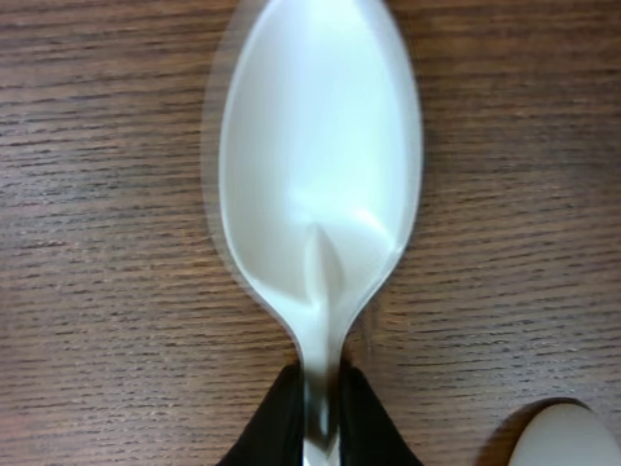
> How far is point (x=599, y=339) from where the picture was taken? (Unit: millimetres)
approximately 95 mm
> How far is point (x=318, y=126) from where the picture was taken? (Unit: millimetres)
approximately 82 mm
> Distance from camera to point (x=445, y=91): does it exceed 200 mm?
no
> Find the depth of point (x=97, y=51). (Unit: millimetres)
approximately 82 mm
